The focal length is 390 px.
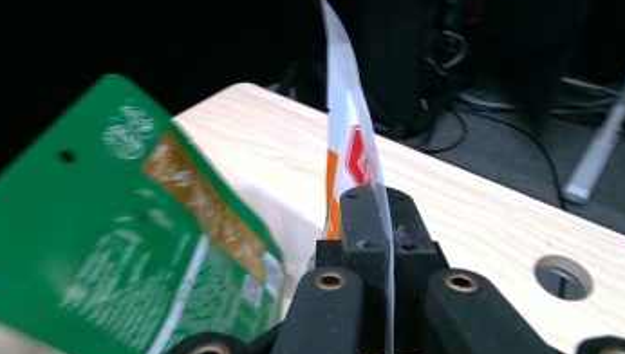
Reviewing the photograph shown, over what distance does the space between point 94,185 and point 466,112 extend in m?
1.681

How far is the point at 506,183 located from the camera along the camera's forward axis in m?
1.346

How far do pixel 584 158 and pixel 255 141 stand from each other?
1.273 meters

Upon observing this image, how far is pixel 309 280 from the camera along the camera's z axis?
0.232 ft

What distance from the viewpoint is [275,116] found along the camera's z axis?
1.949ft

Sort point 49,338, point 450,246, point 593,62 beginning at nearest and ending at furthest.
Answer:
point 49,338 → point 450,246 → point 593,62

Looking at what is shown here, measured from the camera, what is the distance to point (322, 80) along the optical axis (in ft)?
5.025

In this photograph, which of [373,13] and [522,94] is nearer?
[373,13]

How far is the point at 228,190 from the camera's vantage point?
12.33 inches

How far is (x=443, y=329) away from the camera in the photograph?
0.198 ft

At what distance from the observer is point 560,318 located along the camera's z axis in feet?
1.039

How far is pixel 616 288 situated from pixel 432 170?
215 mm

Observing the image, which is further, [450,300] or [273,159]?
[273,159]

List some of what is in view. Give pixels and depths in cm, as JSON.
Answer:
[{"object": "green pouch", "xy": [125, 262], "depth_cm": 20.9}]

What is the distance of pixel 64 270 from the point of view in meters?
0.182

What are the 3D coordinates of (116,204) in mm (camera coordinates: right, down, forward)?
(-105, 15, 217)

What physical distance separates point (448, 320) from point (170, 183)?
0.227 m

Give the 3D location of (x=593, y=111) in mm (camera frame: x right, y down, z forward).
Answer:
(1131, -266, 1517)
